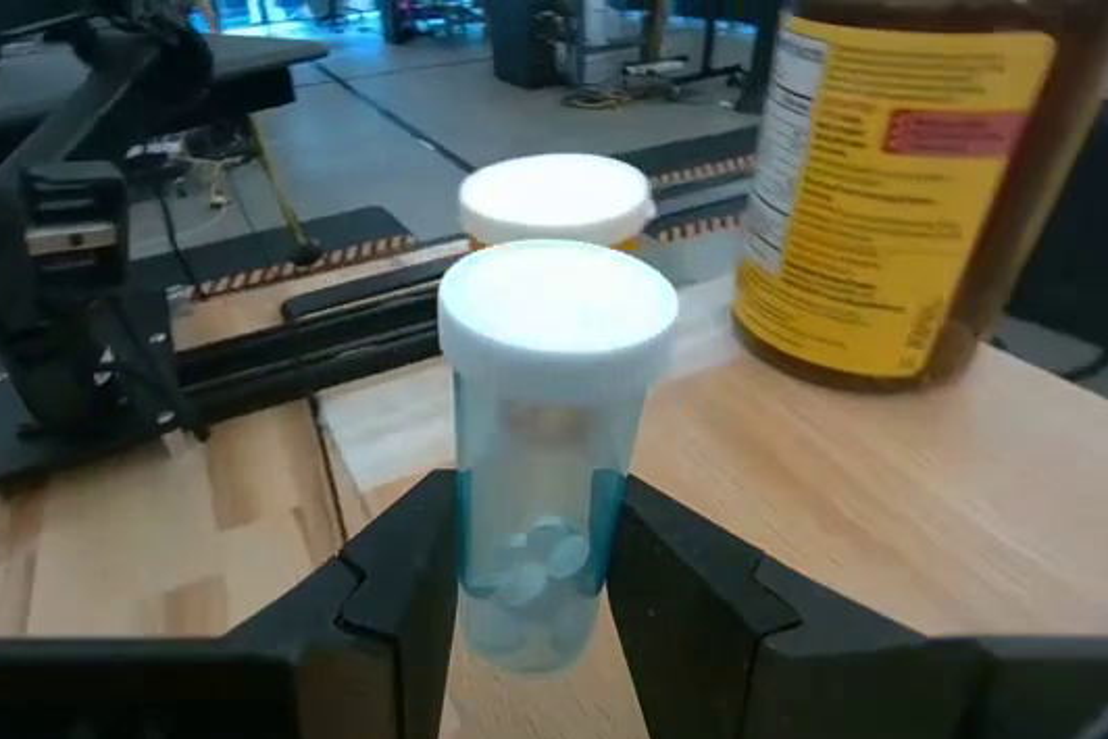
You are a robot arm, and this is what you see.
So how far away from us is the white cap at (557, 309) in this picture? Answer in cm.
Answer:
approximately 7.8 centimeters
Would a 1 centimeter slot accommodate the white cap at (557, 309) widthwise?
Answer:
no
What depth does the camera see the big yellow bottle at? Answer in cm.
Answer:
approximately 14.5 centimeters
